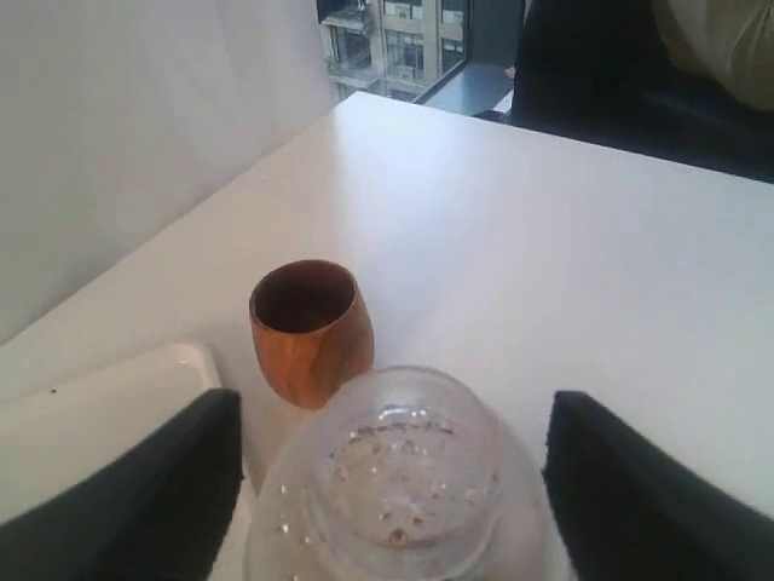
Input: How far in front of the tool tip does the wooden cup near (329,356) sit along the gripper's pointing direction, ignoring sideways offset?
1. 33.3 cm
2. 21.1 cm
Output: 2
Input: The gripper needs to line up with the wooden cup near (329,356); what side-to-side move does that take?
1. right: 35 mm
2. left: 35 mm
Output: 2
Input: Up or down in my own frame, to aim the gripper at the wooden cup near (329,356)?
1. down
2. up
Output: 1
